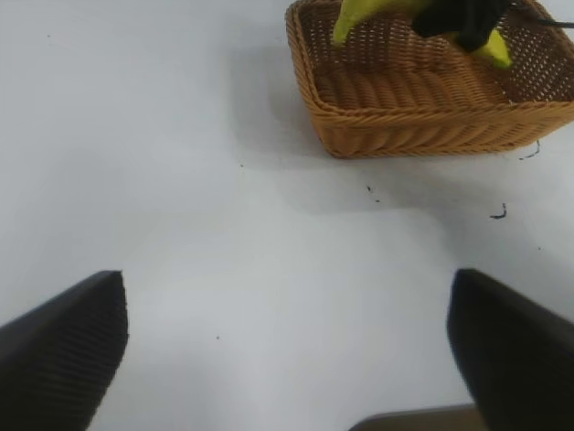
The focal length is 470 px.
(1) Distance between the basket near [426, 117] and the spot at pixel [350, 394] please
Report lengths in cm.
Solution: 20.7 cm
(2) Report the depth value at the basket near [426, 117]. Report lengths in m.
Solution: 0.357 m
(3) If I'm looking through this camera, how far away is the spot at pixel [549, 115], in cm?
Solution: 38.1 cm
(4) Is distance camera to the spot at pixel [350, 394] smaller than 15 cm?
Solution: no
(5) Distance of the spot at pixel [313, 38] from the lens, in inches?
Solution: 18.5 in
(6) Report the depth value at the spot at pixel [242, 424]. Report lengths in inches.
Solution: 11.8 in
